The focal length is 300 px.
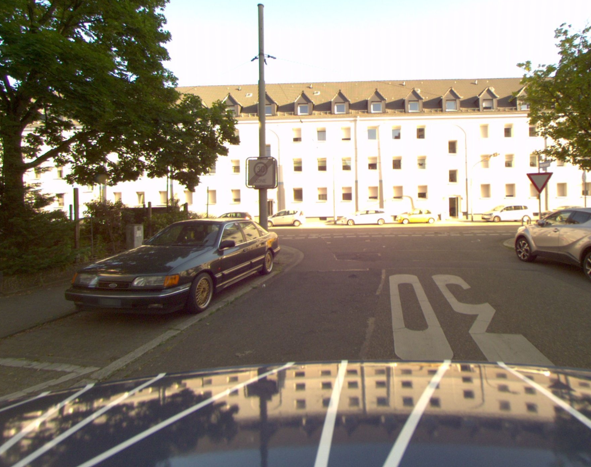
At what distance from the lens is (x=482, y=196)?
93.1 feet

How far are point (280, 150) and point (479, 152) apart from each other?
20355mm

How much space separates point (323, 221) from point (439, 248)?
2034 cm

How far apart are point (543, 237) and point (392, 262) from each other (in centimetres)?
395

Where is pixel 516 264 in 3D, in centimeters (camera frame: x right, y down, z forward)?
(640, 92, 794)

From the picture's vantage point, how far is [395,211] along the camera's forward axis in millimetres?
29796

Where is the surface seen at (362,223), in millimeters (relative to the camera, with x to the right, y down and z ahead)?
(6255, -873, 27029)

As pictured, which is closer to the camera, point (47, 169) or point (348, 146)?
point (47, 169)

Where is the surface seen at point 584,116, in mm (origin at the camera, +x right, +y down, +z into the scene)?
(13332, -5342, 11642)

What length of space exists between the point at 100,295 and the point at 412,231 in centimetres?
1801

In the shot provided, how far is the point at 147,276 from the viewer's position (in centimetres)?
480

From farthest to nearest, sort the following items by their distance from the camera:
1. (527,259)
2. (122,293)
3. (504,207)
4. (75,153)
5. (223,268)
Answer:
(504,207) → (75,153) → (527,259) → (223,268) → (122,293)

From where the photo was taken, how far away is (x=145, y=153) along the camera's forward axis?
39.4ft

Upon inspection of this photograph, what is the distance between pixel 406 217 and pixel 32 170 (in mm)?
25038

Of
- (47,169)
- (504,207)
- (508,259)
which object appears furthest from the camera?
(504,207)

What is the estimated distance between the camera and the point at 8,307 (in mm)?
6246

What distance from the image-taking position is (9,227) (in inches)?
256

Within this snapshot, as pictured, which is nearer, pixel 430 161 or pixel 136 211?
pixel 136 211

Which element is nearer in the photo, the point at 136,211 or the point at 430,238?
the point at 136,211

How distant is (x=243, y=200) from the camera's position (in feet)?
107

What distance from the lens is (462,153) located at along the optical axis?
92.2 feet

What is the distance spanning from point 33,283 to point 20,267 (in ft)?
1.96

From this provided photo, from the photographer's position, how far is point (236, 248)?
20.9ft
